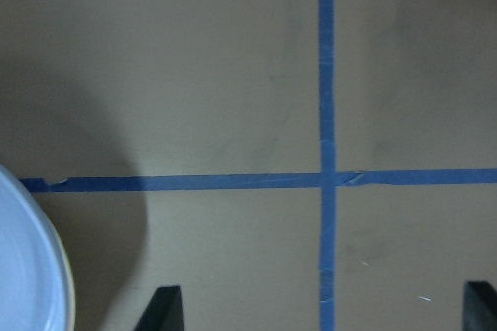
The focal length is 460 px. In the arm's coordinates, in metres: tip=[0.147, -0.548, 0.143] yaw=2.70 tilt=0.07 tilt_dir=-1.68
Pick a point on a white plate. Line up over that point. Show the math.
White plate: pixel (20, 288)
Where the gripper would land: (310, 209)
Gap right in the picture ≈ -0.190 m
Gap up in the picture ≈ -0.047 m
Picture right, in the arm's axes = (cos(yaw), sin(yaw)) = (cos(2.70), sin(2.70)) = (-0.904, 0.427)
Picture up, in the arm's axes = (-sin(yaw), cos(yaw)) = (-0.427, -0.904)
Move = gap right × picture right + gap up × picture up = -0.190 × (-0.904, 0.427) + (-0.047) × (-0.427, -0.904) = (0.192, -0.039) m
Goal = tip + move = (0.147, -0.548) + (0.192, -0.039) = (0.339, -0.587) m
Length of the move = √(0.192² + (-0.039)²) = 0.196 m
Lined up before moving (within 0.02 m)? 0.196 ≥ 0.02, so no
